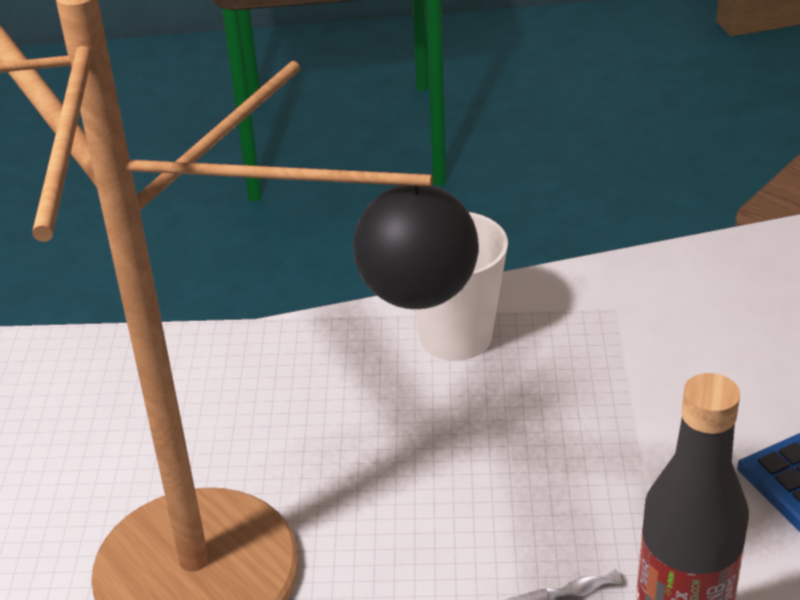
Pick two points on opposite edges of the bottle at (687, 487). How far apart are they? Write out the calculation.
True size ≈ 5.0 cm
Endpoints: (653, 484), (743, 493)
Size in pixels = sqrt((743 - 653)^2 + (493 - 484)^2) = 90 px
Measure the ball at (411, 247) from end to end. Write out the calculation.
True size ≈ 6.5 cm
Endpoints: (353, 247), (478, 247)
Size in pixels = 478 - 353 = 125 px
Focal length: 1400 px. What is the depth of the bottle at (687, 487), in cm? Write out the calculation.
Distance = focal length * true size / size in pixels = 1400 * 5.0 / 90 = 77.8 cm
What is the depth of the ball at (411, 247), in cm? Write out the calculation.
Distance = focal length * true size / size in pixels = 1400 * 6.5 / 125 = 72.8 cm
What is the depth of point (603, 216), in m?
2.77
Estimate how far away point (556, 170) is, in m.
2.90
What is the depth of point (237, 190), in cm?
289.3
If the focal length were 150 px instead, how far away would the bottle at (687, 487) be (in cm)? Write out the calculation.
Distance = focal length * true size / size in pixels = 150 * 5.0 / 90 = 8.3 cm
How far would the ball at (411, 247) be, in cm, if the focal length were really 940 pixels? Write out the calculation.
Distance = focal length * true size / size in pixels = 940 * 6.5 / 125 = 48.9 cm
